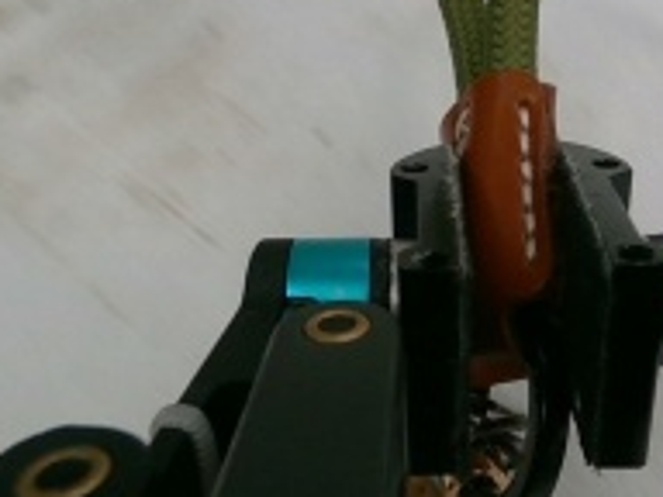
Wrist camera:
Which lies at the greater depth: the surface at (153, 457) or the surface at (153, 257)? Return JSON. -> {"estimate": "surface at (153, 257)"}
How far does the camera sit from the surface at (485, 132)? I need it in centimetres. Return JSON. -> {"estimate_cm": 10.4}
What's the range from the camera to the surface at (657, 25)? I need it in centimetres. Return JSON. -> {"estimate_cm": 16.3}
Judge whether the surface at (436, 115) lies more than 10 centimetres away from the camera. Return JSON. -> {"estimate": true}
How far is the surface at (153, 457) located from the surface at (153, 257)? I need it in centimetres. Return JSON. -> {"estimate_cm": 10.0}
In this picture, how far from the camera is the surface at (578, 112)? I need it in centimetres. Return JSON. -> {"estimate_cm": 15.6}
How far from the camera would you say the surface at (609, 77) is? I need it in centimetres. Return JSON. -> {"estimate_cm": 15.9}
